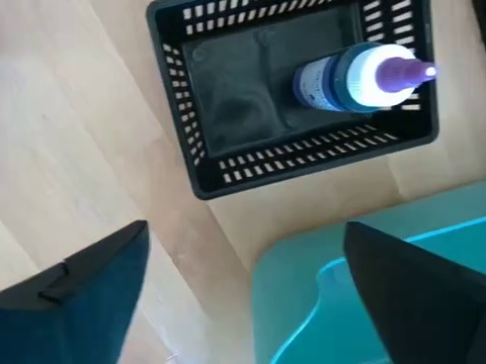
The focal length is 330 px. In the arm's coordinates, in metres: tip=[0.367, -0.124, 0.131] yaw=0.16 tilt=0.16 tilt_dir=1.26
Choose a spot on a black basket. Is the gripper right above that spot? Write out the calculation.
Black basket: at (292, 96)
Where the gripper would land: (224, 175)
Error right in the image ~ 0.053 m
Error up in the image ~ 0.050 m
Image right, in the arm's axes = (cos(yaw), sin(yaw)) = (cos(0.16), sin(0.16)) = (0.987, 0.159)
Image up, in the arm's axes = (-sin(yaw), cos(yaw)) = (-0.159, 0.987)
Move = error right * image right + error up * image up = 0.053 * (0.987, 0.159) + 0.050 * (-0.159, 0.987) = (0.044, 0.058) m
New position = tip + move = (0.367, -0.124) + (0.044, 0.058) = (0.411, -0.066) m
Distance to move = sqrt(0.044**2 + 0.058**2) = 0.073 m
Lined up (within 0.02 m)? 0.073 >= 0.02, so no
